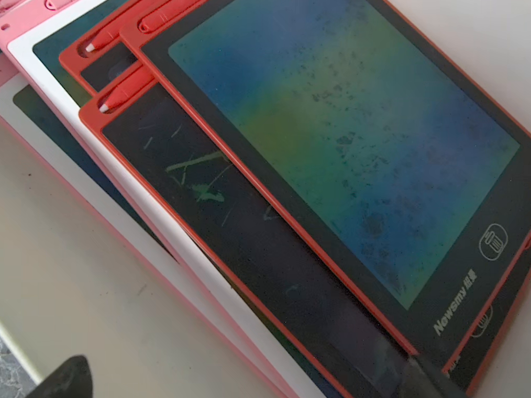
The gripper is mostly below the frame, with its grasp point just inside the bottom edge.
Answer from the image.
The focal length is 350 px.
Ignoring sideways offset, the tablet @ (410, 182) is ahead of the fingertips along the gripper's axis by 3.9 inches.
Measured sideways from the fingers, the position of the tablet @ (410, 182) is 3.2 inches to the right.
